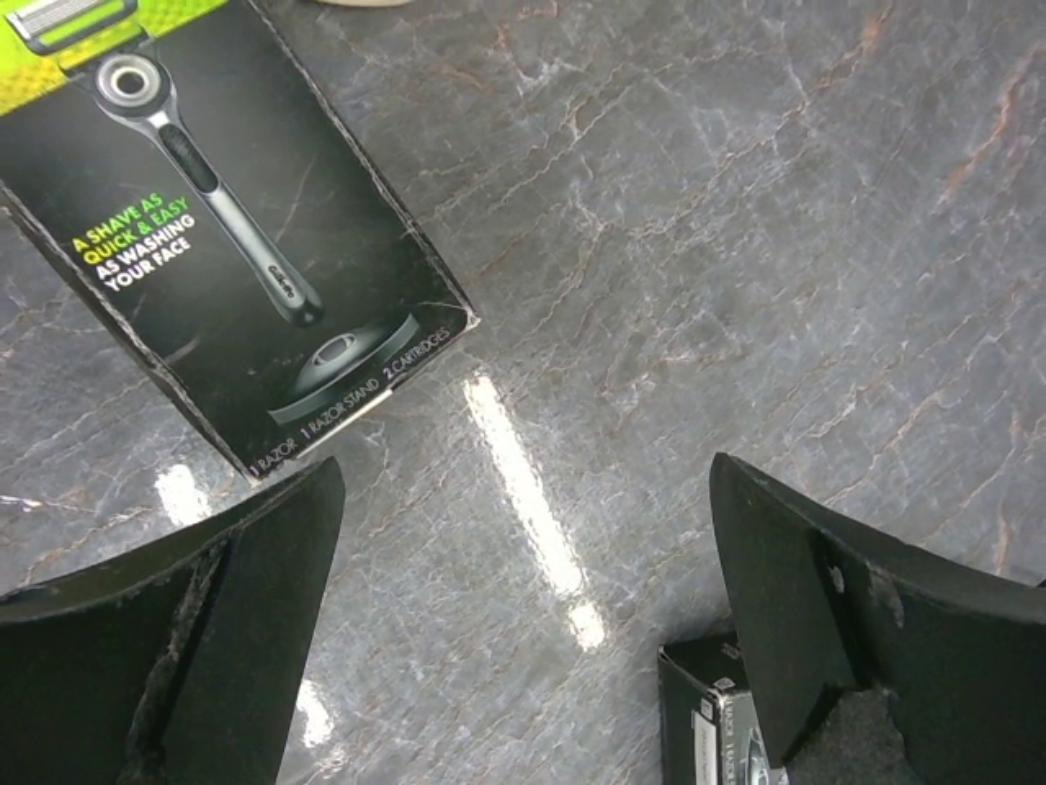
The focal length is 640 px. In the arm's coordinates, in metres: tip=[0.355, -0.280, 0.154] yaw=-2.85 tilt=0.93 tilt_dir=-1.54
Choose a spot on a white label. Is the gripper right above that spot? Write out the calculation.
White label: pixel (706, 751)
Going straight down, the gripper lands at: (425, 438)
Error right in the picture ≈ 0.121 m
Error up in the picture ≈ -0.143 m
Picture right, in the arm's axes = (cos(yaw), sin(yaw)) = (cos(-2.85), sin(-2.85)) = (-0.958, -0.287)
Picture up, in the arm's axes = (-sin(yaw), cos(yaw)) = (0.287, -0.958)
Move = error right × picture right + error up × picture up = 0.121 × (-0.958, -0.287) + (-0.143) × (0.287, -0.958) = (-0.157, 0.102) m
Goal = tip + move = (0.355, -0.280) + (-0.157, 0.102) = (0.198, -0.178) m
Distance to move = √((-0.157)² + 0.102²) = 0.187 m
Lined up (within 0.02 m)? 0.187 ≥ 0.02, so no
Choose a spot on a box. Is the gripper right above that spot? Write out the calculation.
Box: pixel (183, 175)
Going straight down, the gripper lands at: (425, 438)
Error right in the picture ≈ -0.086 m
Error up in the picture ≈ 0.089 m
Picture right, in the arm's axes = (cos(yaw), sin(yaw)) = (cos(-2.85), sin(-2.85)) = (-0.958, -0.287)
Picture up, in the arm's axes = (-sin(yaw), cos(yaw)) = (0.287, -0.958)
Move = error right × picture right + error up × picture up = -0.086 × (-0.958, -0.287) + 0.089 × (0.287, -0.958) = (0.108, -0.061) m
Goal = tip + move = (0.355, -0.280) + (0.108, -0.061) = (0.463, -0.341) m
Distance to move = √(0.108² + (-0.061)²) = 0.124 m
Lined up (within 0.02 m)? 0.124 ≥ 0.02, so no
